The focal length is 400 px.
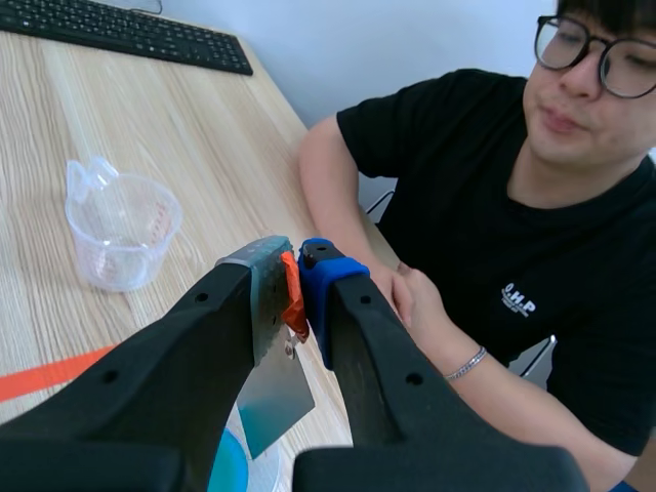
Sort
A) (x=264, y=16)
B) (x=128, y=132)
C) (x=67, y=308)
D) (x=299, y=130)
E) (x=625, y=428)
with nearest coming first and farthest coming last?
1. (x=67, y=308)
2. (x=625, y=428)
3. (x=128, y=132)
4. (x=299, y=130)
5. (x=264, y=16)

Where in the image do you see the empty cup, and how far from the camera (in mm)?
[118, 227], 428 mm

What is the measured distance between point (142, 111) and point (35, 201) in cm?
22.5

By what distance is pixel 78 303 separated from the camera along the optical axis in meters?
0.370

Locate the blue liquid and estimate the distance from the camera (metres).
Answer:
(228, 466), 0.319 metres

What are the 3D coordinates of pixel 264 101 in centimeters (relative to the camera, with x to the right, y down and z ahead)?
(-13.0, -26.5, 74.9)

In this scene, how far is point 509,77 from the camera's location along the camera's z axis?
55.0 cm

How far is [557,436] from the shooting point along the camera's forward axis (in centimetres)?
46.0

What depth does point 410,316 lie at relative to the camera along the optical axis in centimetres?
47.7

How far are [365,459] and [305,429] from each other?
38.7 centimetres

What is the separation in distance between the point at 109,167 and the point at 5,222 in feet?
0.391

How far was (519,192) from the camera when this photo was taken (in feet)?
1.731

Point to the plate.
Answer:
[269,394]

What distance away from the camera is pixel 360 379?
8.0 cm

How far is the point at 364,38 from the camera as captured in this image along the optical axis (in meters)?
0.828

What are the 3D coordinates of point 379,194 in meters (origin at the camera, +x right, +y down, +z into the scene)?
(0.107, -0.116, 0.947)

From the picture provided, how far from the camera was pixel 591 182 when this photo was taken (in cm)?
47.4

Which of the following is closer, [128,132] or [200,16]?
[128,132]

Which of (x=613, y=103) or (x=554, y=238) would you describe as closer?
(x=613, y=103)

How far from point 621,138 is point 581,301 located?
0.697 feet
